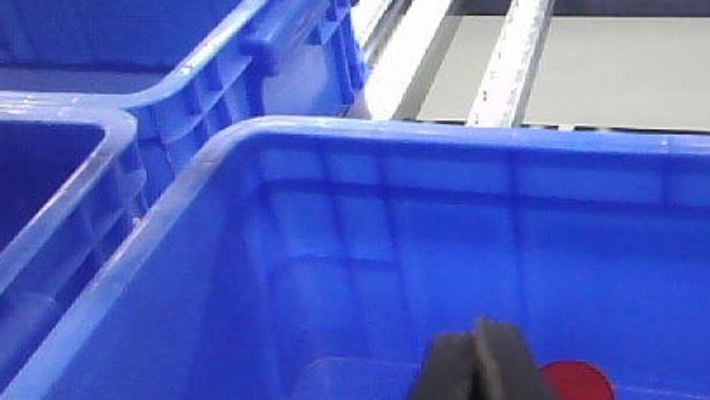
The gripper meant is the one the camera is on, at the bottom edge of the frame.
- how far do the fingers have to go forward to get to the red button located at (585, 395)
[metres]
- 0.218 metres.
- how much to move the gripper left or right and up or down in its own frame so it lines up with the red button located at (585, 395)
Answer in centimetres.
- 5.1 centimetres right, then 15.7 centimetres down.
